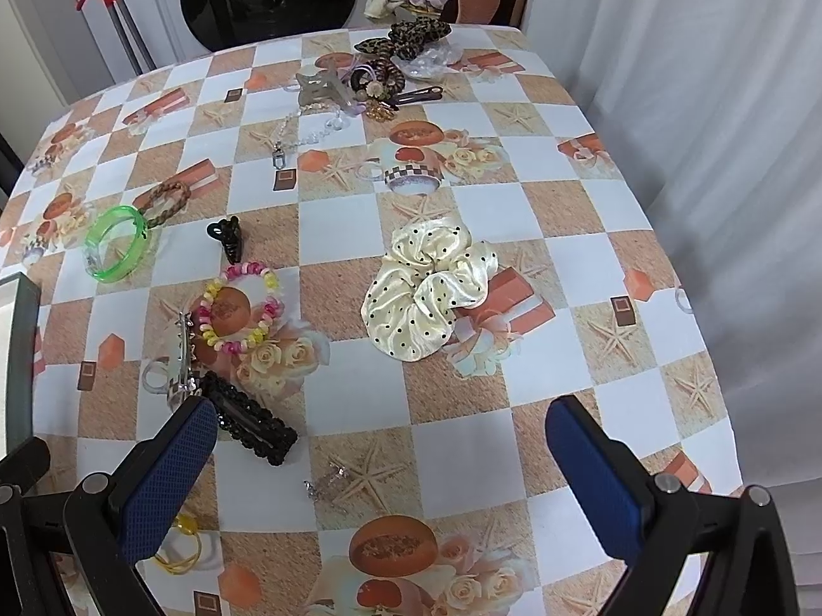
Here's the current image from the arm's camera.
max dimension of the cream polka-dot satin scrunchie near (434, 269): 9.5 cm
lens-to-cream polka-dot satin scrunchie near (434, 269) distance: 25.6 cm
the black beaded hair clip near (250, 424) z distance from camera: 23.0 cm
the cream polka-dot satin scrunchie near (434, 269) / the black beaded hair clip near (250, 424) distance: 15.7 cm
